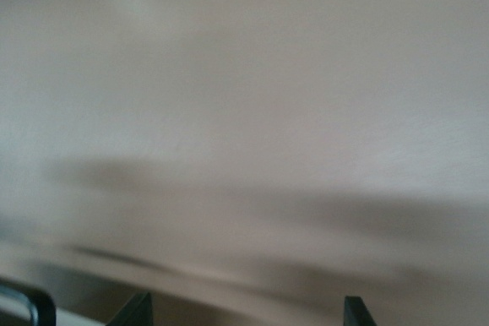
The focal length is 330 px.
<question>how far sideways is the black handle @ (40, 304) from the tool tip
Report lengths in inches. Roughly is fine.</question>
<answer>left: 6 in</answer>
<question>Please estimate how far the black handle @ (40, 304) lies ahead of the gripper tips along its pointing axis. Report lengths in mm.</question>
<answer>69 mm</answer>
